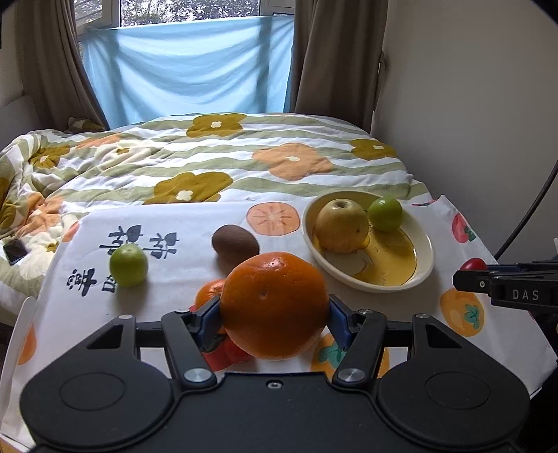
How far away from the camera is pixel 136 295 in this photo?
28.4cm

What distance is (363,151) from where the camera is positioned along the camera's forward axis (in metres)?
1.005

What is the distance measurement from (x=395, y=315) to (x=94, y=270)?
0.405m

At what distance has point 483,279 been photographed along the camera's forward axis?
14.6 centimetres

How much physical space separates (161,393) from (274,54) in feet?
5.497

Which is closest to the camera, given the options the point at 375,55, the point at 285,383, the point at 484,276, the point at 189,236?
the point at 285,383

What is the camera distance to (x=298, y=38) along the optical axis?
1114mm

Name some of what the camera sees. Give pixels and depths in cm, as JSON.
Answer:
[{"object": "wall", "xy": [471, 105], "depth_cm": 66.0}, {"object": "flowered quilt", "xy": [209, 157], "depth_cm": 89.0}, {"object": "white fruit-print cloth", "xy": [174, 230], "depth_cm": 36.7}]

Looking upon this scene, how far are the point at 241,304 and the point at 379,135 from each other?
1524mm

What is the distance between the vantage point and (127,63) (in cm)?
109.7

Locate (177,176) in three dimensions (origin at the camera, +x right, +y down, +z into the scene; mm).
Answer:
(-326, -220, 810)

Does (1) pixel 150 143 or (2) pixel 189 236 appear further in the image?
(1) pixel 150 143

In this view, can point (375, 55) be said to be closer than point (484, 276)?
No

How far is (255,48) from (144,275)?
4.933ft

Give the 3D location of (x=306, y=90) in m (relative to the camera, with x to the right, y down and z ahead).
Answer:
(0.179, -0.865, 1.303)

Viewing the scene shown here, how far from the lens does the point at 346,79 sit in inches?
49.88

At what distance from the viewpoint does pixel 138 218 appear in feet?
1.253

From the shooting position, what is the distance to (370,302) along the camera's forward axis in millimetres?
299
